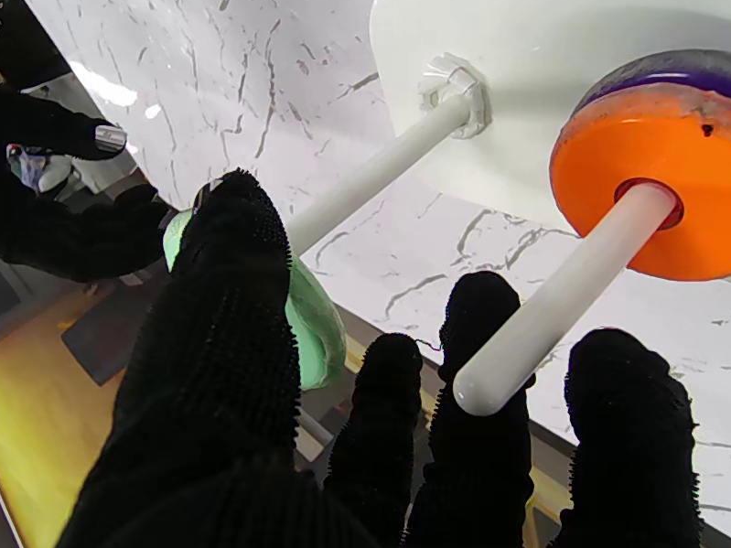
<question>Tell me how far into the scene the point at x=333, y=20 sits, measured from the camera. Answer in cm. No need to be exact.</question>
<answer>The camera is 24 centimeters from the point at x=333, y=20.</answer>
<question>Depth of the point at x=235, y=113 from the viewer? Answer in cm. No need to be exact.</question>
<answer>Looks like 39 centimeters.</answer>
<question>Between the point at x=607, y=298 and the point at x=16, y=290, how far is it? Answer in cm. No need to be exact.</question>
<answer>Approximately 116 centimeters.</answer>
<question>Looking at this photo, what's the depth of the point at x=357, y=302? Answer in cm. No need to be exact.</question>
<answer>Maybe 48 centimeters.</answer>
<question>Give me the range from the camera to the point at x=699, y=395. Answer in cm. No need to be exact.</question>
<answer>Looks like 23 centimeters.</answer>
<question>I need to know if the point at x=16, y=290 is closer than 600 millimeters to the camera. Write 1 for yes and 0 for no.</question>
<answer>0</answer>
